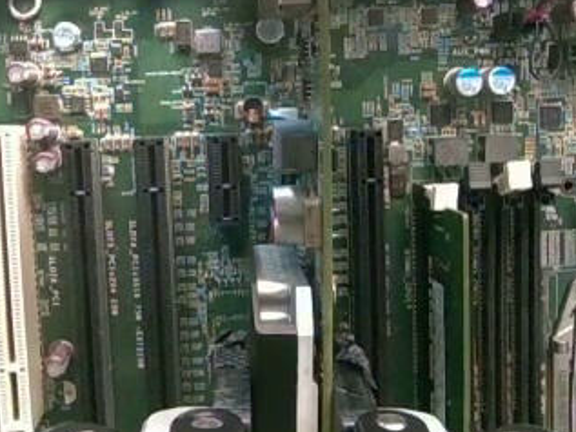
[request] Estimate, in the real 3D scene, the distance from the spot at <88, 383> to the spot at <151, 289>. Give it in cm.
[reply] roughly 3.4 centimetres
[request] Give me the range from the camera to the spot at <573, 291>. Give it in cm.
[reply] roughly 22.5 centimetres
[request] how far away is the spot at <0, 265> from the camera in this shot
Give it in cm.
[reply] roughly 19.6 centimetres
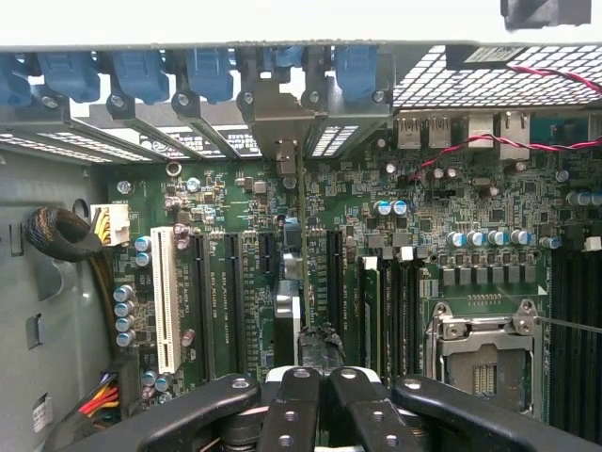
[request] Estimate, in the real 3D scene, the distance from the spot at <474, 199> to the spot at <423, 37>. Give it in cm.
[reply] roughly 17.6 centimetres
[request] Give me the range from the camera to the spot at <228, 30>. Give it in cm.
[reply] roughly 7.4 centimetres
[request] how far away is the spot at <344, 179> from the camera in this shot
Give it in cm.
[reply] roughly 22.7 centimetres
